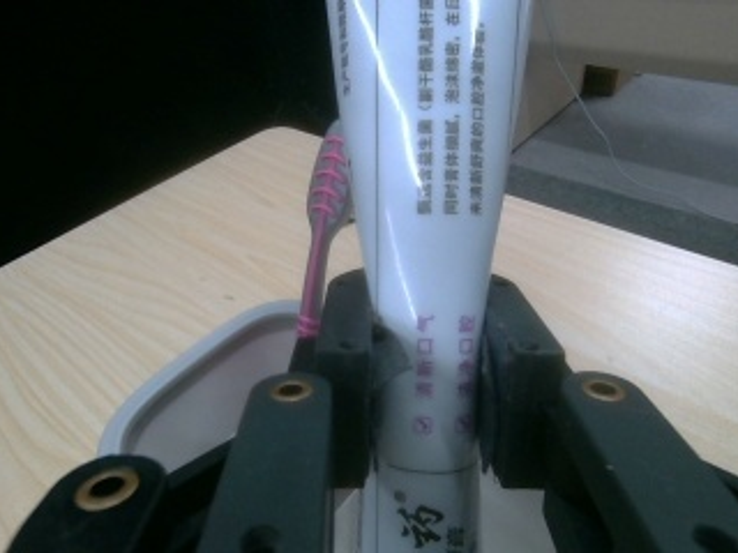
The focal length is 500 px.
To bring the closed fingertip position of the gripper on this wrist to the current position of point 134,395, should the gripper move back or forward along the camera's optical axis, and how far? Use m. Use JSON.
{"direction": "forward", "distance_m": 0.029}

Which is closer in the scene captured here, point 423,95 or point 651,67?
point 423,95

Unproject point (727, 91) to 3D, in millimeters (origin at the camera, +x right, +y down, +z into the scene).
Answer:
(1403, -727, 1942)

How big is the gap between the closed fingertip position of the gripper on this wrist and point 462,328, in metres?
0.029

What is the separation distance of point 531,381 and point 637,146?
1.912 m

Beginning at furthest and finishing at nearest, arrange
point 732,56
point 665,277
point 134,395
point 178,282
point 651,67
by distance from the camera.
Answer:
point 651,67, point 732,56, point 178,282, point 665,277, point 134,395

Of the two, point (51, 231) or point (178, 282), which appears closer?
point (178, 282)

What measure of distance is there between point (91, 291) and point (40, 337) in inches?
1.79

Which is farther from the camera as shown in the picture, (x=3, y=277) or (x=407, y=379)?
(x=3, y=277)

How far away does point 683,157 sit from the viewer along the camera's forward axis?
1.616m

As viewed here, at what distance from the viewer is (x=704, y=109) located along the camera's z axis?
1.849 meters

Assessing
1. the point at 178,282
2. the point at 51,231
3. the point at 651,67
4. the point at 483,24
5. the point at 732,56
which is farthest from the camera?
the point at 651,67

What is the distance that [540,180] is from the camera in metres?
1.605

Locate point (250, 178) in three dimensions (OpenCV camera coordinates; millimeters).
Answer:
(-108, -89, 456)

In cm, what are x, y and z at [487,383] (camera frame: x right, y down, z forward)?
(2.0, 1.8, 8.3)

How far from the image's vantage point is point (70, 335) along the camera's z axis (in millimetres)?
326

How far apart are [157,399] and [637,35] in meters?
1.572

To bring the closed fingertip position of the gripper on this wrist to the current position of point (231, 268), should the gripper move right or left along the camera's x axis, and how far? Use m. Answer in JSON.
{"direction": "left", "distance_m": 0.108}

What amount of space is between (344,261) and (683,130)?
1861 millimetres

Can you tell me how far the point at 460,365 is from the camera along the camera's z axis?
84 millimetres

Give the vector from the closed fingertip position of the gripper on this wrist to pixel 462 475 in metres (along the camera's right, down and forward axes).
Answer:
(0.007, 0.028, -0.026)

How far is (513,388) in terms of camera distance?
0.074 metres

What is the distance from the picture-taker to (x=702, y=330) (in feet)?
0.919

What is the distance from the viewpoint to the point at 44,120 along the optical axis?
453mm

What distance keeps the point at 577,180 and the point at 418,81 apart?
166.6 cm

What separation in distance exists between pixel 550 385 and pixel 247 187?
0.405 meters

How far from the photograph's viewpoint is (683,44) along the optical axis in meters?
1.262
